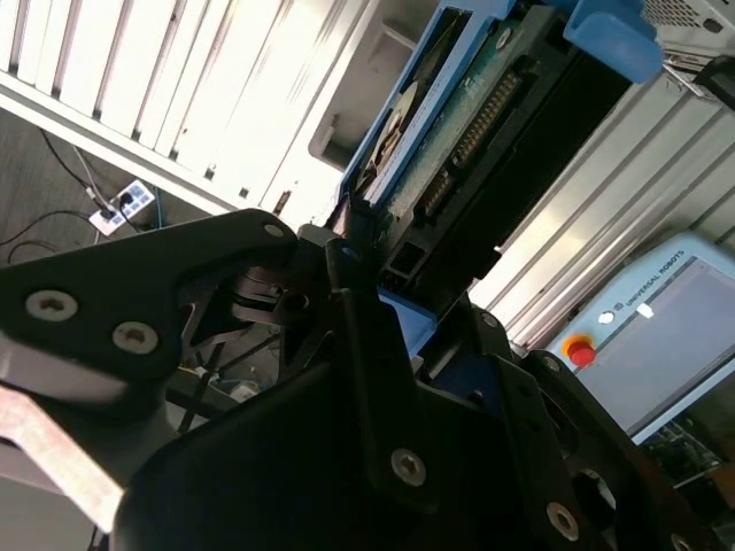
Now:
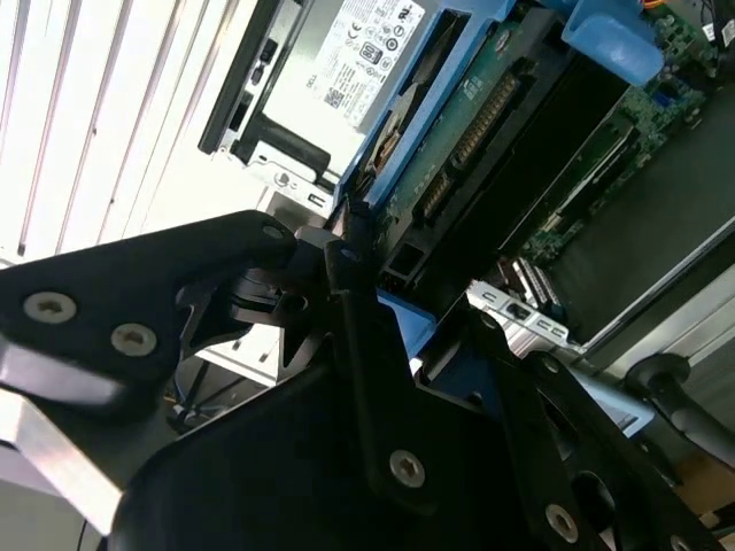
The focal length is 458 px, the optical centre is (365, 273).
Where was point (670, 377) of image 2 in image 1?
out of view
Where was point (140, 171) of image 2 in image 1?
out of view
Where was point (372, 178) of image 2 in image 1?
moved
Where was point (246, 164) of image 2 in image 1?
out of view
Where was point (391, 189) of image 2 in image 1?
moved
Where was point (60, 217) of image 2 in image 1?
[108, 40]
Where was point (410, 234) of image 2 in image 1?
moved
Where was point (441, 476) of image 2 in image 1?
on the gripper
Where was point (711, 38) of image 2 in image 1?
out of view
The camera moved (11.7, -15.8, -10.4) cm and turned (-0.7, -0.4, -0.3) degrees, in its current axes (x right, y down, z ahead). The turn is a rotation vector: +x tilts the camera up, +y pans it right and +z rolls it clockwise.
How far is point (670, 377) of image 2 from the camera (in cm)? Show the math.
Same point in image 1: out of view, so can't triangulate
Depth by eye ≈ 59.8 cm
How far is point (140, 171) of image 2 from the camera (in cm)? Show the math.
Same point in image 1: out of view, so can't triangulate
Depth by eye ≈ 48.6 cm
